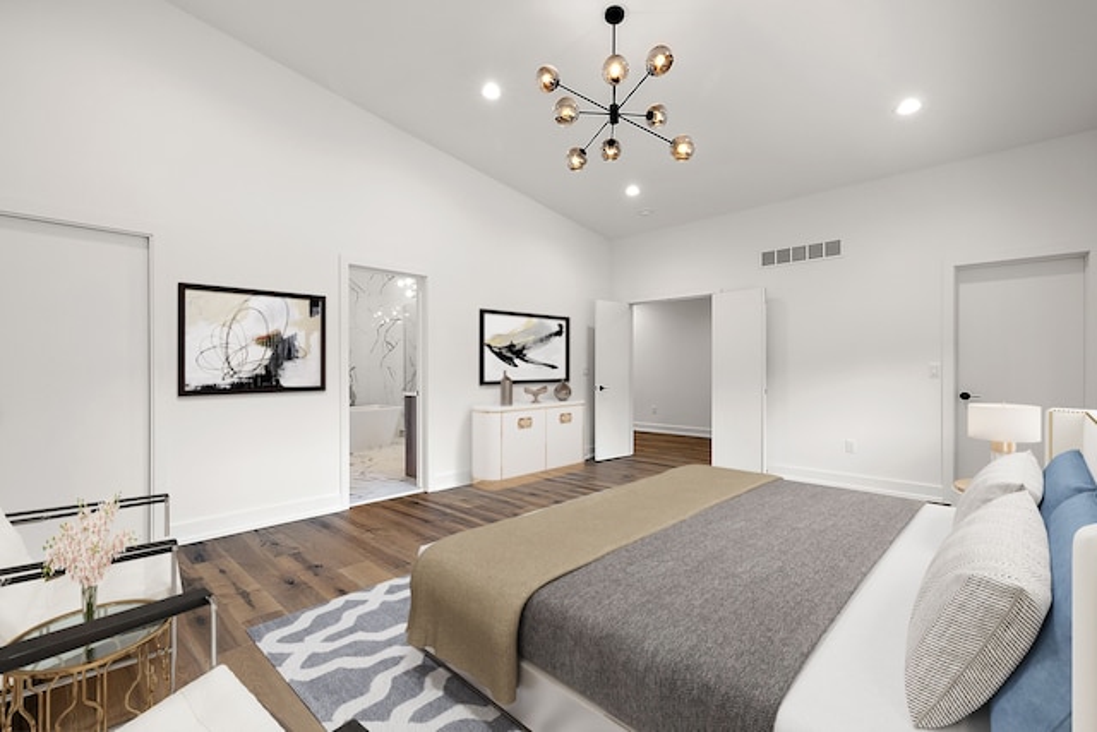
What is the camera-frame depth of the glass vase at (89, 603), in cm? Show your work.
Edge pixels: (89, 585), (89, 621)
True size across the view ≈ 10.8 cm
Apparent size = 621 - 585 = 36 px
Focal length ≈ 510 px
Depth = focal length · true size / apparent size = 510 · 10.8 / 36 = 153.0 cm
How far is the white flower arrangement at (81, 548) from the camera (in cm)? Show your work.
Edge pixels: (109, 498), (51, 576)
True size across the view ≈ 28.8 cm
Apparent size = √((109 - 51)² + (576 - 498)²) = 97 px
Depth = focal length · true size / apparent size = 510 · 28.8 / 97 = 151.4 cm
